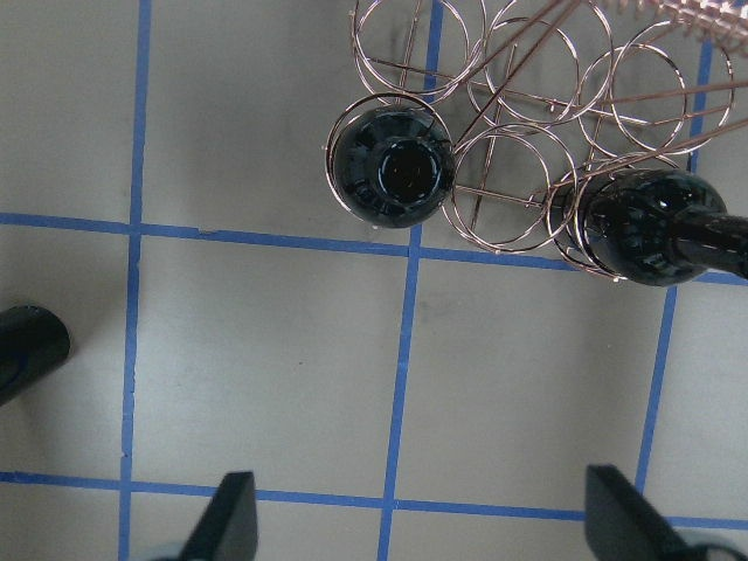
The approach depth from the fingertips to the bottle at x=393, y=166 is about 6.3 cm.
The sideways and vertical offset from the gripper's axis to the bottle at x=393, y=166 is 0.6 cm left and 9.9 cm up.
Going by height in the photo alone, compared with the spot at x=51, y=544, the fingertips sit higher.
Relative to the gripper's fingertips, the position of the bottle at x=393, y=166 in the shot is higher.
